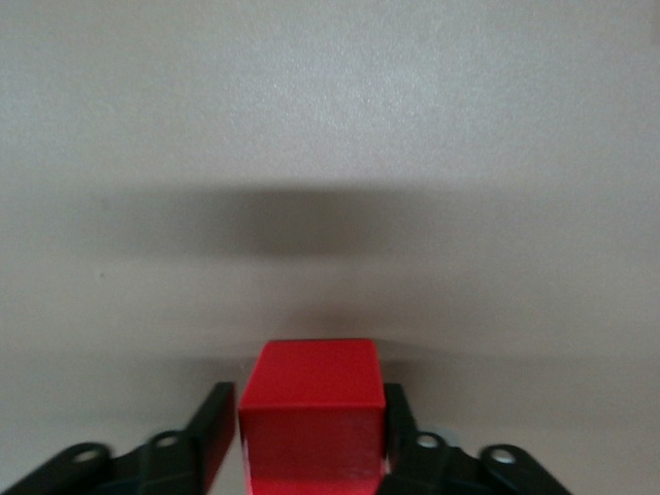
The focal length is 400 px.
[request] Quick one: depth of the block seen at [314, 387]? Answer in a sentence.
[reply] It's 14.2 centimeters away.
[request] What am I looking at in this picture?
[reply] A glossy red block sits between two black gripper fingers, against a plain pale grey surface with soft shadows.
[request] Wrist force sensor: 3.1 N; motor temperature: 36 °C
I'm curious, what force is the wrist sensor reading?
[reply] The wrist force sensor reads 3.1 N.
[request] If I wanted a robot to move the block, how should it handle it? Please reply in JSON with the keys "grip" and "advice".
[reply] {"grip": "opposite flat sides", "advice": "Squeeze firmly enough that the smooth faces don't slip, move it steadily, and set it down flat before letting go."}
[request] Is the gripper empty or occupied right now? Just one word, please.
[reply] Occupied
